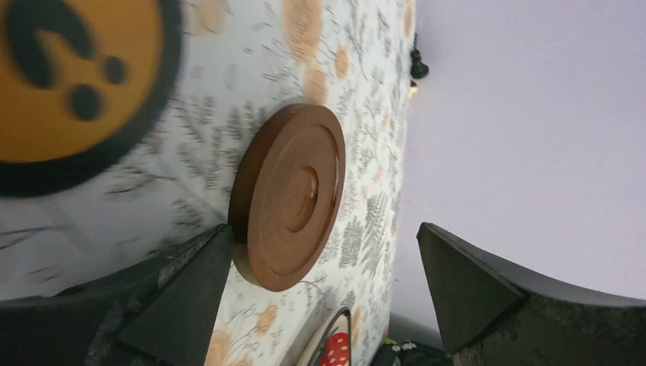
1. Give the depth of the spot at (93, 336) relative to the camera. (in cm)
It's 6.1 cm away.
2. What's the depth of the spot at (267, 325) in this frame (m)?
0.208 m, roughly.
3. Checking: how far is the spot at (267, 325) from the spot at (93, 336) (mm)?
Close to 159 mm.
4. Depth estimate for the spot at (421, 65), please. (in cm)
About 38.3 cm.
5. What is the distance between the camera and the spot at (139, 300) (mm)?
76 mm from the camera.
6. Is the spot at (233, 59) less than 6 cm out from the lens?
no
